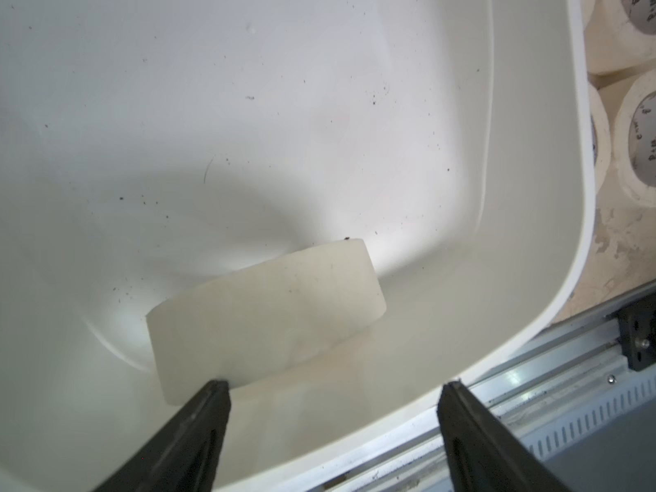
more distant of the spot at pixel (466, 446) / the spot at pixel (247, 85) - the spot at pixel (247, 85)
the spot at pixel (507, 388) or the spot at pixel (108, 158) farther away - the spot at pixel (507, 388)
the spot at pixel (638, 330) camera range - 28.8 cm
